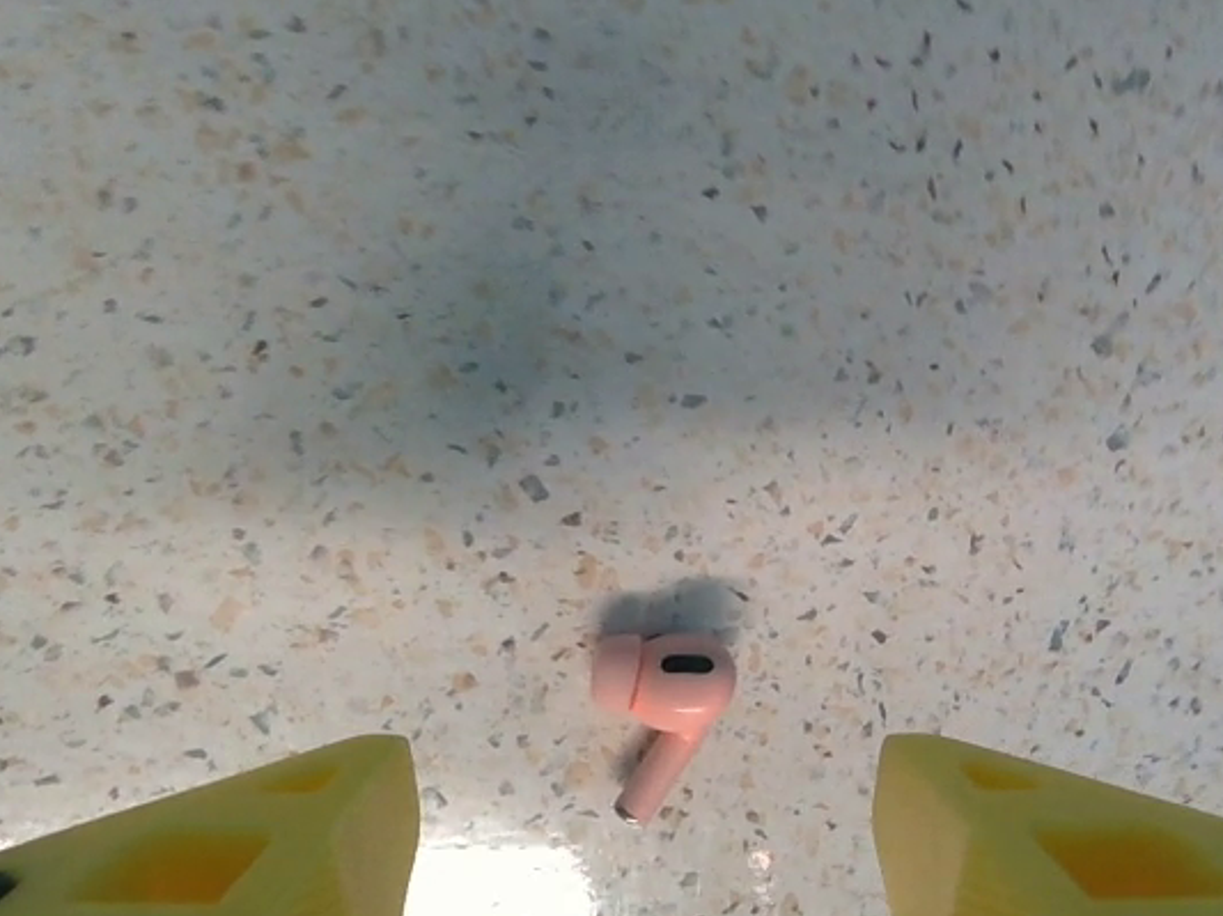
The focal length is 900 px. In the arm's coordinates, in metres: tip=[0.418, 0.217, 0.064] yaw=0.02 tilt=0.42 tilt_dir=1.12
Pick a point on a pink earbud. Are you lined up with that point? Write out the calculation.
Pink earbud: pixel (671, 682)
Going straight down, the gripper lands at: (582, 642)
Gap right in the picture ~ 0.012 m
Gap up in the picture ~ -0.004 m
Picture right, in the arm's axes = (cos(yaw), sin(yaw)) = (cos(0.02), sin(0.02)) = (1.000, 0.020)
Picture up, in the arm's axes = (-sin(yaw), cos(yaw)) = (-0.020, 1.000)
Move = gap right * picture right + gap up * picture up = 0.012 * (1.000, 0.020) + (-0.004) * (-0.020, 1.000) = (0.012, -0.004) m
New position = tip + move = (0.418, 0.217) + (0.012, -0.004) = (0.430, 0.213) m
Distance to move = sqrt(0.012**2 + (-0.004)**2) = 0.013 m
Lined up (within 0.02 m)? 0.013 < 0.02, so yes
